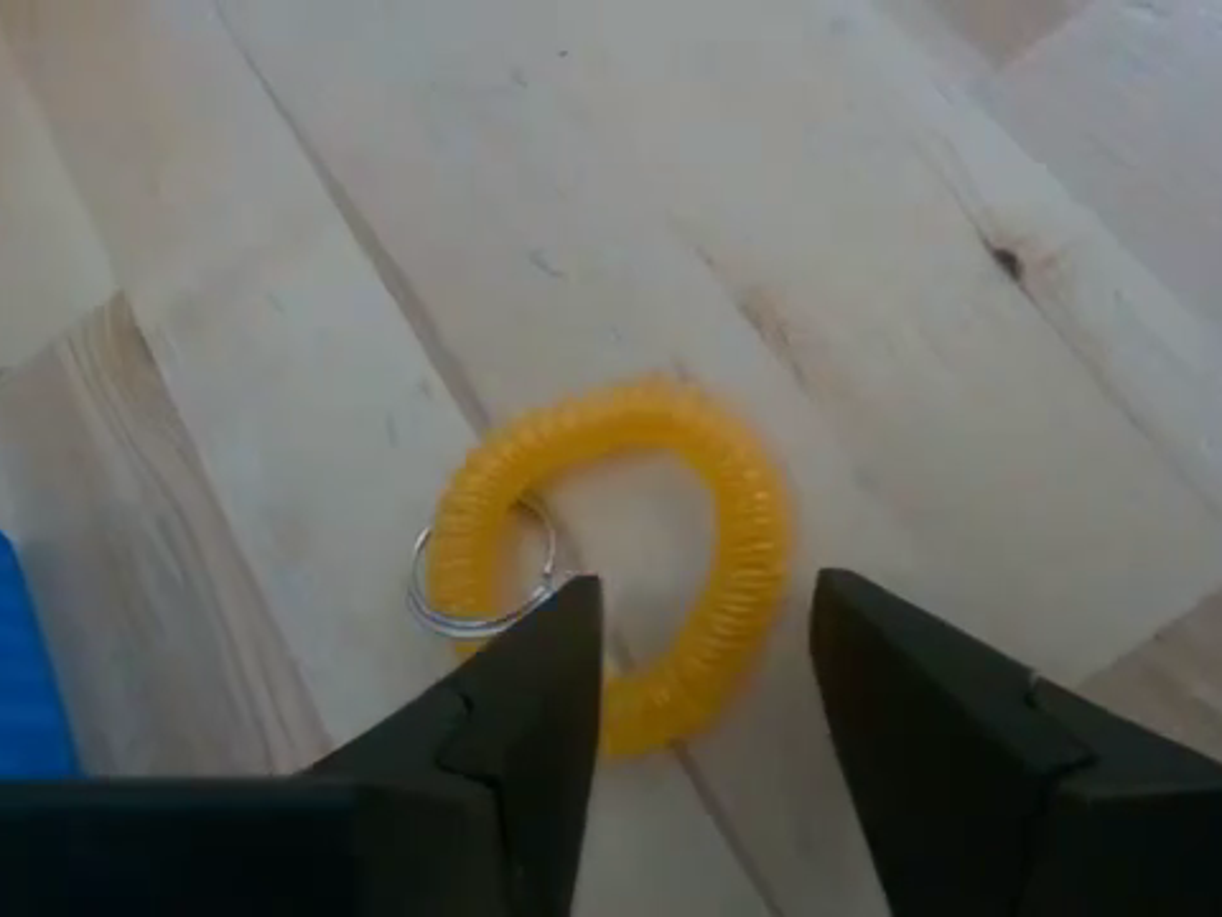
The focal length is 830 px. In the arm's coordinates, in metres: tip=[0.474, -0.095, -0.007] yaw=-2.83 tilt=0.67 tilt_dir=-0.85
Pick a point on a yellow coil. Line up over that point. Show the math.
Yellow coil: pixel (653, 411)
Where the gripper would land: (720, 610)
Error right in the picture ≈ -0.008 m
Error up in the picture ≈ 0.028 m
Picture right, in the arm's axes = (cos(yaw), sin(yaw)) = (cos(-2.83), sin(-2.83)) = (-0.952, -0.307)
Picture up, in the arm's axes = (-sin(yaw), cos(yaw)) = (0.307, -0.952)
Move = error right × picture right + error up × picture up = -0.008 × (-0.952, -0.307) + 0.028 × (0.307, -0.952) = (0.016, -0.024) m
Target = tip + move = (0.474, -0.095) + (0.016, -0.024) = (0.490, -0.119) m
Length of the move = √(0.016² + (-0.024)²) = 0.029 m
Lined up before the move (within 0.02 m)? 0.029 ≥ 0.02, so no
